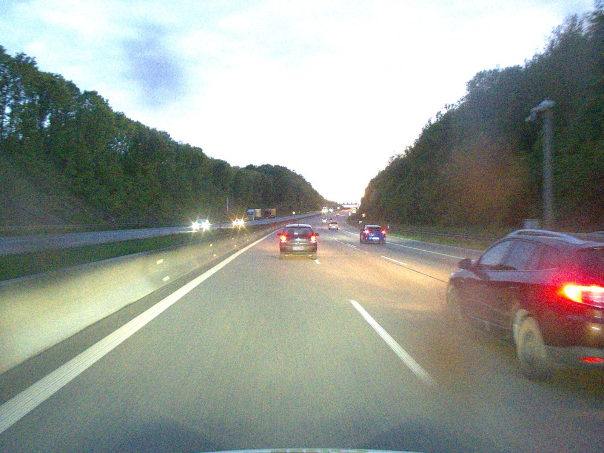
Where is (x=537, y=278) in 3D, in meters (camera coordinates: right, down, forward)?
(2.51, 0.53, 6.57)

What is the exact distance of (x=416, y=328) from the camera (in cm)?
907

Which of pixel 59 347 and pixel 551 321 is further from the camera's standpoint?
pixel 59 347

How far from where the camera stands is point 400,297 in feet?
42.2

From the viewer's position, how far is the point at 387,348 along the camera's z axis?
761 cm

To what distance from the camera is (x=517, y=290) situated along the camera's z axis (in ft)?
21.6

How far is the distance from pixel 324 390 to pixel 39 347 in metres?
3.37

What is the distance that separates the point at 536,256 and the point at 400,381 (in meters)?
2.03

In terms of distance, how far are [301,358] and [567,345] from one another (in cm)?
277

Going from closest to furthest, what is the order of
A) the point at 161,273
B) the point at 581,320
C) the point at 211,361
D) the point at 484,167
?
the point at 581,320
the point at 211,361
the point at 161,273
the point at 484,167

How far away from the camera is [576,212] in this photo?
4933cm

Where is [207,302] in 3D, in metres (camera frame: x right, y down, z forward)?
(-1.80, 1.37, 11.50)

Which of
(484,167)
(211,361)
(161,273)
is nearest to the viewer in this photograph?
(211,361)

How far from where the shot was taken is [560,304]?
5729 millimetres

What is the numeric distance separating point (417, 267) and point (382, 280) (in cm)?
542

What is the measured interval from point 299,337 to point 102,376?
2.93 m

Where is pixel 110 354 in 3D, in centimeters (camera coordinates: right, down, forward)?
(-217, 138, 686)

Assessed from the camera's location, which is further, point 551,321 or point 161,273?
point 161,273

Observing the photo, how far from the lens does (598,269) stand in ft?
17.6

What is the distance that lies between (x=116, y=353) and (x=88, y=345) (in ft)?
1.90

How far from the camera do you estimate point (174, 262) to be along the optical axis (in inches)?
653

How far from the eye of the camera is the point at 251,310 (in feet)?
35.0

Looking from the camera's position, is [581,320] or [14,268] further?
[14,268]
